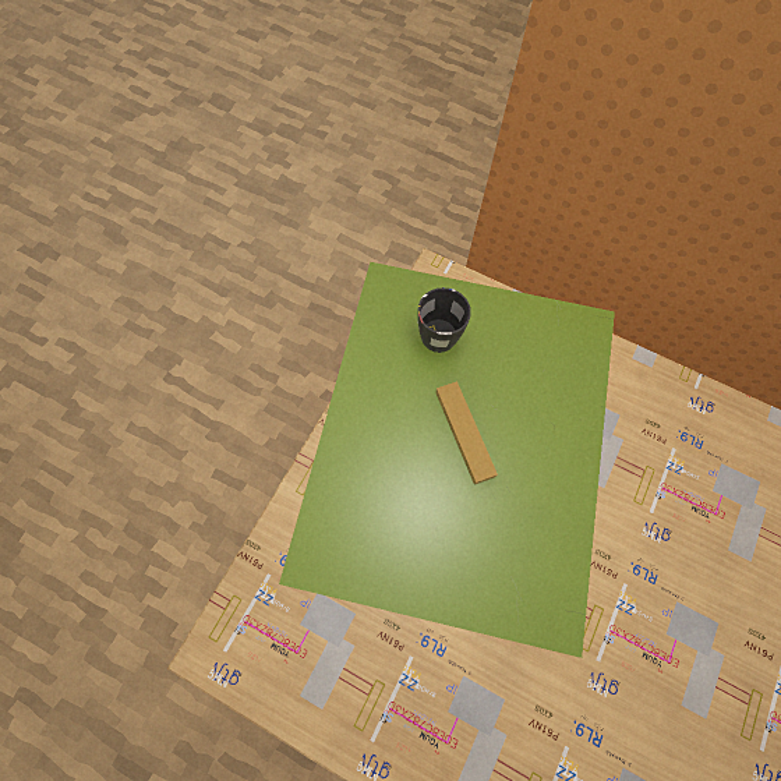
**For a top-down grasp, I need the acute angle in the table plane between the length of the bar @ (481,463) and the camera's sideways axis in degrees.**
70

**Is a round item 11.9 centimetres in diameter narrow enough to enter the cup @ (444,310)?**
no

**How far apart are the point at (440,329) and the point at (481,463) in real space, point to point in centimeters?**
17.6

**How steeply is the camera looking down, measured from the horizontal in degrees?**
69

